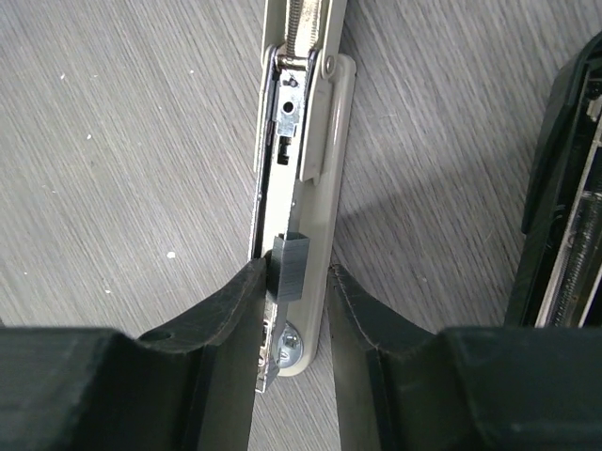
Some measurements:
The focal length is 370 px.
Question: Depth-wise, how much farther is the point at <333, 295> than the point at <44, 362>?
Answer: 8.5 cm.

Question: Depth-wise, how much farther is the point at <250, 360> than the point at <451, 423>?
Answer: 6.9 cm.

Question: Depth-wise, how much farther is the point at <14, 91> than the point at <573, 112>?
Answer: 11.3 cm.

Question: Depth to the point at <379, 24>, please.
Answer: 13.8 cm.

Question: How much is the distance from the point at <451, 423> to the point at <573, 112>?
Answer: 10.5 cm.

